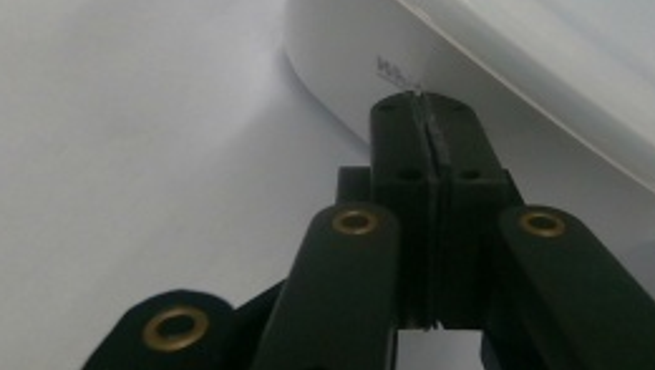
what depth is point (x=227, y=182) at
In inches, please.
Approximately 5.2 in.
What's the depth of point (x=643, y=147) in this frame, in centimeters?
Approximately 7.8 cm.
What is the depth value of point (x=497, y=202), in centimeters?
Approximately 7.8 cm.
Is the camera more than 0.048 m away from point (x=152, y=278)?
Yes.
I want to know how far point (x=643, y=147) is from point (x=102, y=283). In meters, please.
Approximately 0.105 m.
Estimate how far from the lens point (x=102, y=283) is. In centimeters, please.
Approximately 11.9 cm.
